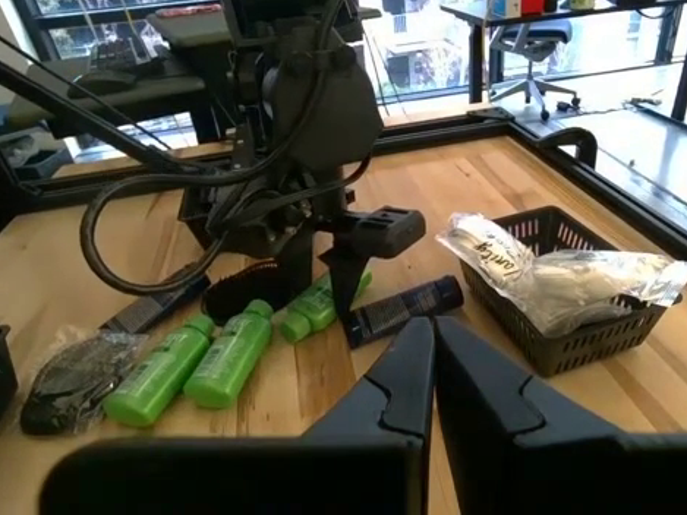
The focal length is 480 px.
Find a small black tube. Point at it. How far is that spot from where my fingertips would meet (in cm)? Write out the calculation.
Where the fingertips would meet: at (439, 332), depth ≈ 10.9 cm
Small black tube: at (372, 322), depth ≈ 39.1 cm
Forward = object depth − fingertip depth = 39.1 − 10.9 = 28.2 cm
Right of the fingertips ≈ -2.7 cm
Down from the fingertips ≈ 4.0 cm
Distance = √(forward² + right² + down²) = √(28.2² + (-2.7)² + 4.0²) = 28.6 cm
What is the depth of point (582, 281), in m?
0.31
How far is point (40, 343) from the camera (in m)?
0.41
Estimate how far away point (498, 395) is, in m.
0.07
